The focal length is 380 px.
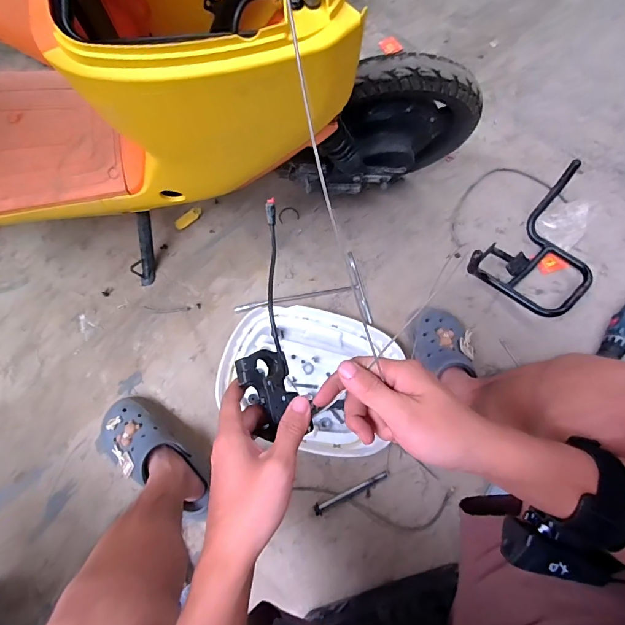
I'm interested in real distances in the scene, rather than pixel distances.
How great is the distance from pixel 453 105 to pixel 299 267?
43.3 cm

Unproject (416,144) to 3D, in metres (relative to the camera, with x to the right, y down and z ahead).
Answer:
(0.218, -0.352, 0.805)

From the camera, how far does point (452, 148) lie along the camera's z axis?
807mm

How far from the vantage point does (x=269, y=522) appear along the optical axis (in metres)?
0.27

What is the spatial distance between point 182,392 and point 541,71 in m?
1.30

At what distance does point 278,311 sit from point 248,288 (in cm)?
9.0

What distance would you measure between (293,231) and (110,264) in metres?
0.43

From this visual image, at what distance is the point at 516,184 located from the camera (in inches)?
36.66

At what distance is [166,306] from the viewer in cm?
84.3

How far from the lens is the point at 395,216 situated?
0.92m

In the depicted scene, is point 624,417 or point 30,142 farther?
point 30,142

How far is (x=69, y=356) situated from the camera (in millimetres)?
799

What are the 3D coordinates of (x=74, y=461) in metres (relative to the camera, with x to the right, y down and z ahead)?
(-0.450, 0.281, 0.726)

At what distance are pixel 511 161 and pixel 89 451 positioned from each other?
45.03 inches

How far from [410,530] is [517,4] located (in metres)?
1.49

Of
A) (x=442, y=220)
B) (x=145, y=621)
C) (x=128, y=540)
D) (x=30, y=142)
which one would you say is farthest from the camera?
(x=442, y=220)

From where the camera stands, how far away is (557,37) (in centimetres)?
113.8

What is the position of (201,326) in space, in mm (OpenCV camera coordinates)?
(-238, 30, 825)

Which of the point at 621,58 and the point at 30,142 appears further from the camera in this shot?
the point at 621,58

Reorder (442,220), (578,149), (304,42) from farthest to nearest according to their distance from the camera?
(578,149), (442,220), (304,42)

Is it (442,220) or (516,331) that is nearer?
(516,331)

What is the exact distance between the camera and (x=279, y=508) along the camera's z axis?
0.904 ft

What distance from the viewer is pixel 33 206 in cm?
69.1
